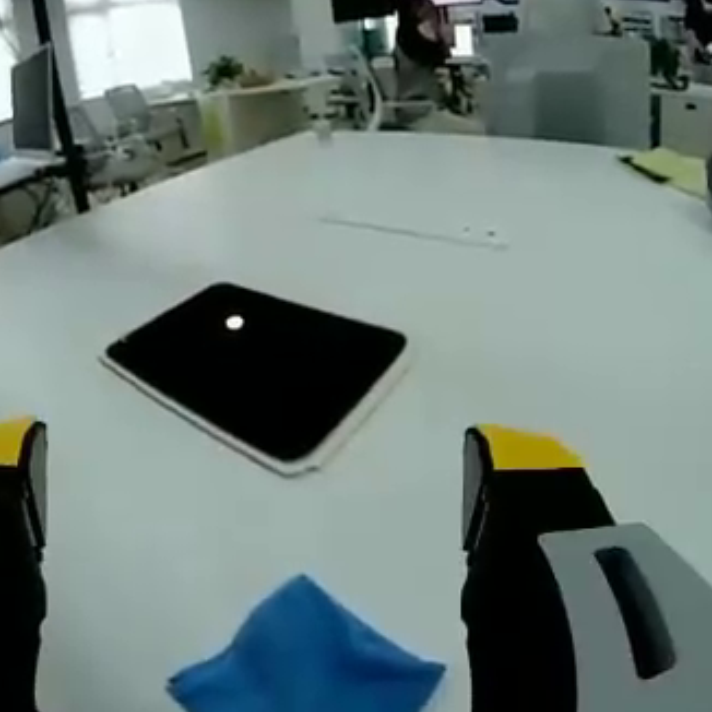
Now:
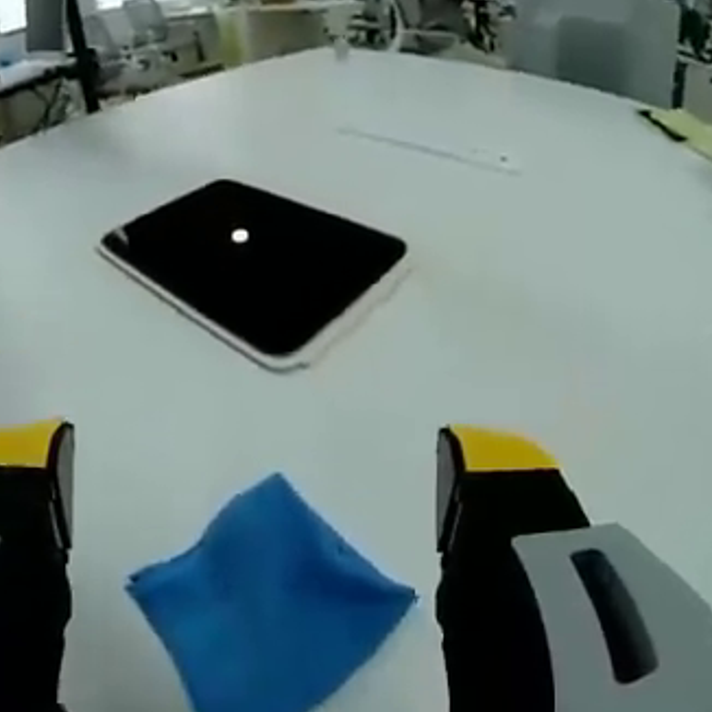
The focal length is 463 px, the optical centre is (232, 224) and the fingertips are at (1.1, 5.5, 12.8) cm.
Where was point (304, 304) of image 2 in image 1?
[311, 408]
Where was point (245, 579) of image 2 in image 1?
[278, 674]
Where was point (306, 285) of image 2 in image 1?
[311, 387]
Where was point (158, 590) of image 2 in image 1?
[197, 690]
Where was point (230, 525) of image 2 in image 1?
[260, 626]
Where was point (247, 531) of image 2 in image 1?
[277, 630]
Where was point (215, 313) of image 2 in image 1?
[223, 420]
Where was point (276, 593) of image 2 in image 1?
[308, 684]
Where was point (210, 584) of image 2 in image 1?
[245, 679]
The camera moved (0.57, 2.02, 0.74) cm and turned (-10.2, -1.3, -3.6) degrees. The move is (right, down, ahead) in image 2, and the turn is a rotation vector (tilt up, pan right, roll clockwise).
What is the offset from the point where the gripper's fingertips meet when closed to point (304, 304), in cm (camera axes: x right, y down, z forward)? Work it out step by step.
Same point in image 1: (311, 408)
Lens distortion: too large to triangulate
Depth ~ 30.2 cm
Right of the camera = (x - centre x) * depth / focal length = (304 - 232) * 30.2 / 463 = 4.7 cm
Down from the camera = (y - centre y) * depth / focal length = (304 - 224) * 30.2 / 463 = 5.2 cm
Offset = (right, down, depth) - fingertips = (4.7, 5.2, 30.2) - (1.1, 5.5, 12.8) = (3.6, -0.3, 17.4) cm
Would the fingertips close on that exact spot? no
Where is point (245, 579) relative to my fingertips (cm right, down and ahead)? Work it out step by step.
Same point in image 1: (278, 674)
Lens distortion: too large to triangulate
Depth ~ 13.6 cm
Right of the camera ~ 0.5 cm
Down from the camera ~ 13.4 cm
Offset = (right, down, depth) - fingertips = (0.5, 13.4, 13.6) - (1.1, 5.5, 12.8) = (-0.6, 7.9, 0.8) cm
Would the fingertips close on that exact spot? no
